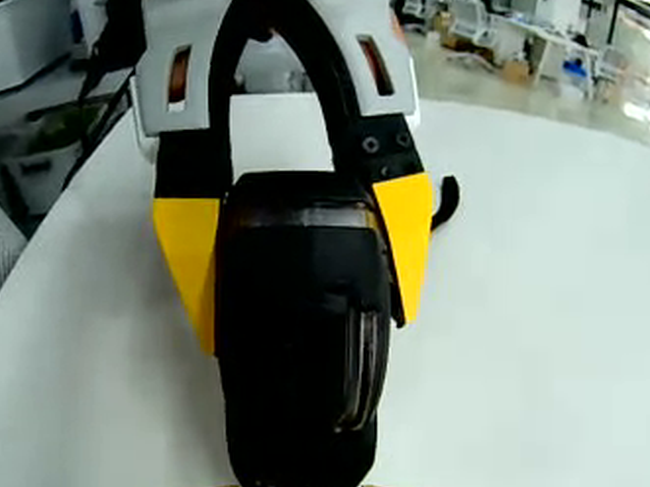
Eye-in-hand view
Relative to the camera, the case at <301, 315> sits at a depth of 10 cm.
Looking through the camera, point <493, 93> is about 307 cm away.
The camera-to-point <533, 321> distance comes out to 20 cm.
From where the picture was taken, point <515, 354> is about 18 cm away.
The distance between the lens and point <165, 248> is 12 cm.
